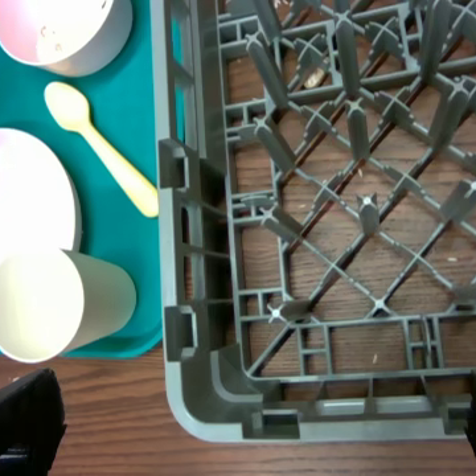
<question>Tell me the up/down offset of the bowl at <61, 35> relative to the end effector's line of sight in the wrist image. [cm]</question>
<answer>Up by 7.7 cm</answer>
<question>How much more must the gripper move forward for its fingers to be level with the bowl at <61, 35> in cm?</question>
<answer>34.9 cm</answer>
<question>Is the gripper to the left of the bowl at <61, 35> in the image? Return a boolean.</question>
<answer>False</answer>
